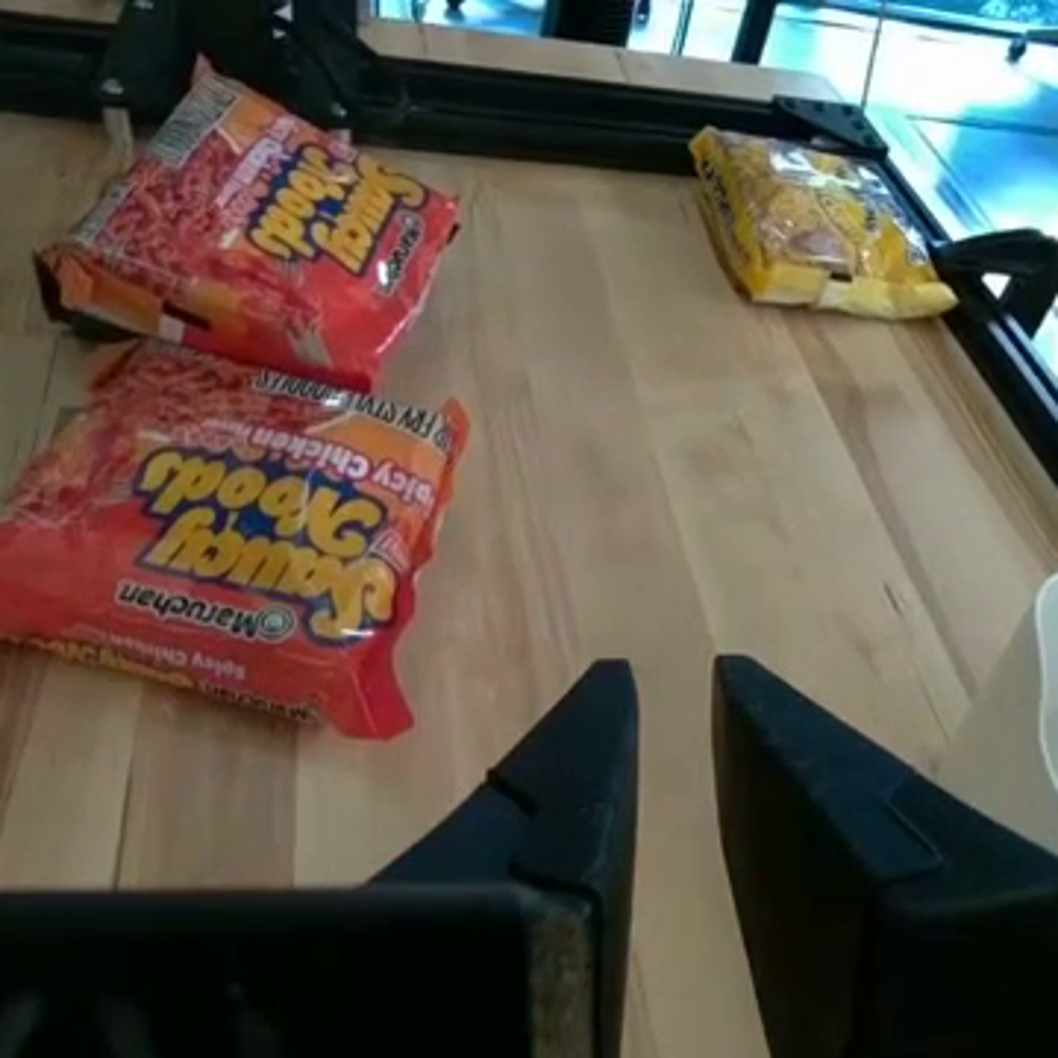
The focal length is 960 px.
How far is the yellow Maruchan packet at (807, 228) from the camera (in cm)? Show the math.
Real span ≈ 11.9 cm
Endpoints: (703, 208), (928, 252)
Span in the image = sqrt((928 - 703)^2 + (252 - 208)^2) = 229 px
Distance from the camera = focal length * real span / span in the image = 960 * 11.9 / 229 = 49.9 cm
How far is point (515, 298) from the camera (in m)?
0.443
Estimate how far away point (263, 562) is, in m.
0.270
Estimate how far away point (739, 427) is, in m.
0.409
